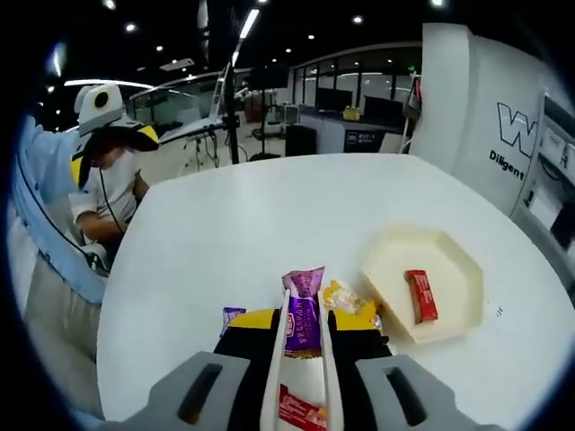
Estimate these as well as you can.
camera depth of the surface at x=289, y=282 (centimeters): 14.8
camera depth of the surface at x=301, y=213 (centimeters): 35.5
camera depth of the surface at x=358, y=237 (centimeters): 30.6
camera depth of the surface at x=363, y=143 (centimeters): 198.2
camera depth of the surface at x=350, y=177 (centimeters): 50.7
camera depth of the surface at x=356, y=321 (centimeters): 8.4
